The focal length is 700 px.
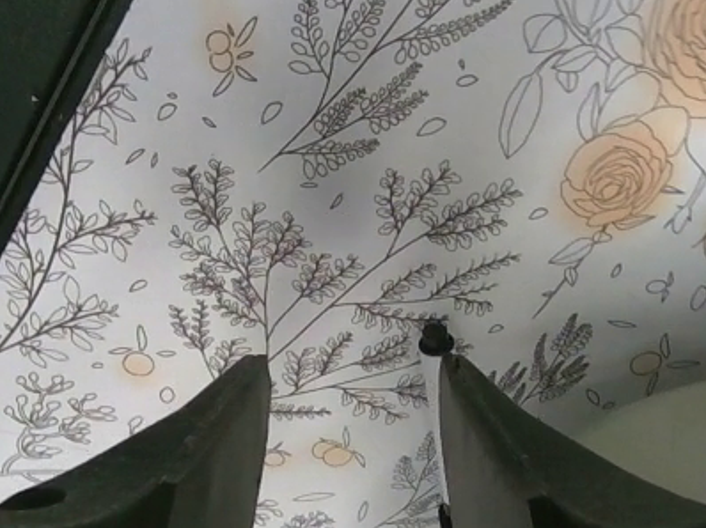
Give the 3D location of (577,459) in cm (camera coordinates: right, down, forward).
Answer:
(2.8, 2.4, 8.6)

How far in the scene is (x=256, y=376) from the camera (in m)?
0.13

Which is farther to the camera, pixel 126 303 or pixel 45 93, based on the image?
pixel 126 303

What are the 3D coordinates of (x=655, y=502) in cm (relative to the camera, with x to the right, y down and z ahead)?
(3.1, 2.4, 7.0)

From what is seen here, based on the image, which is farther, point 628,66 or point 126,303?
point 126,303

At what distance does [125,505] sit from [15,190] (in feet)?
0.41

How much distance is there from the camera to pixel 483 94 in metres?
0.16

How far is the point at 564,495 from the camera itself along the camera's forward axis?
7.2cm

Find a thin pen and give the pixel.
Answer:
(433, 376)

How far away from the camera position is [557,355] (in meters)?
0.20

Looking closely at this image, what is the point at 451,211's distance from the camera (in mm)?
175

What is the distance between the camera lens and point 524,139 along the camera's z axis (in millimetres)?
164

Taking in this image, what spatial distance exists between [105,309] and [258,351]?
0.04m

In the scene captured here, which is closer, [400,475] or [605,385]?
[605,385]

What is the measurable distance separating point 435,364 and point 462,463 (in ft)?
0.27

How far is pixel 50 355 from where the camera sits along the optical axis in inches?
7.75

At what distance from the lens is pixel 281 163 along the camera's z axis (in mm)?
166

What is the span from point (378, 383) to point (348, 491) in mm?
50
